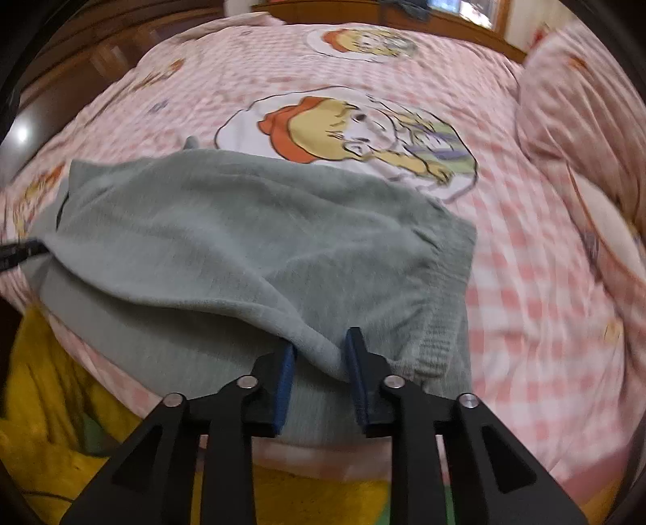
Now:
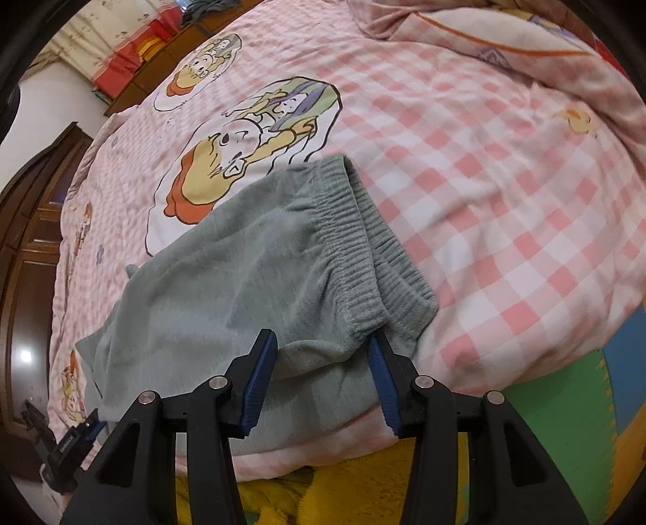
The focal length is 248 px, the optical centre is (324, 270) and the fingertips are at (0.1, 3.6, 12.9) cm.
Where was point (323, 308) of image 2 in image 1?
[391, 335]
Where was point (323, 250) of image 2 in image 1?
[422, 287]
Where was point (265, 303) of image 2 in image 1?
[337, 292]
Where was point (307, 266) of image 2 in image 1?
[399, 290]
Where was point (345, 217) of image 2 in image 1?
[457, 275]
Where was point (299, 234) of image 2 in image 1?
[414, 260]
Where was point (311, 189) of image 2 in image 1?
[441, 231]
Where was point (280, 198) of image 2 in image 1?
[401, 214]
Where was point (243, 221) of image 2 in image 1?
[351, 201]
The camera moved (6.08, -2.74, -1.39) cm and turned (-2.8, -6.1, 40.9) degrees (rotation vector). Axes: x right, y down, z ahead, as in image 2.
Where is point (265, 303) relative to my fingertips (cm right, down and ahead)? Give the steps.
In image 1: (337, 292)
Lens distortion: small
Without the rotation = (337, 292) rotated by (2.8, 6.1, -40.9) degrees = (369, 258)
Shift in x = 369 - 265 = 104 px
Pixels from centre = 369 - 324 = 45 px
Depth = (focal length * move right - pixels from centre * move ahead) / shift = (248 * 6.08 - 45 * (-1.39)) / 104 = (1507.84 - (-62.55)) / 104 = 1570.39 / 104 = 15.1 cm
Right of the camera = (x - centre x) * depth / focal length = (265 - 324) * 15.1 / 248 = -3.6 cm
Down from the camera = (y - centre y) * depth / focal length = (303 - 270) * 15.1 / 248 = 2.0 cm
From the fingertips = (right, down, depth) - fingertips = (-3.6, 2.0, 15.1) - (0.1, 3.6, 12.9) = (-3.7, -1.6, 2.2) cm
Between the fingers? no
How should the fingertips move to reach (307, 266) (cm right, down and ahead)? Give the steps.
In image 1: (399, 290)
Lens distortion: small
Without the rotation = (399, 290) rotated by (2.8, 6.1, -40.9) degrees = (417, 214)
Shift in x = 417 - 307 = 110 px
Pixels from centre = 417 - 324 = 93 px
Depth = (focal length * move right - pixels from centre * move ahead) / shift = (248 * 6.08 - 93 * (-1.39)) / 110 = (1507.84 - (-129.27)) / 110 = 1637.11 / 110 = 14.9 cm
Right of the camera = (x - centre x) * depth / focal length = (307 - 324) * 14.9 / 248 = -1.0 cm
Down from the camera = (y - centre y) * depth / focal length = (266 - 270) * 14.9 / 248 = -0.2 cm
From the fingertips = (right, down, depth) - fingertips = (-1.0, -0.2, 14.9) - (0.1, 3.6, 12.9) = (-1.1, -3.8, 2.0) cm
Between the fingers? no
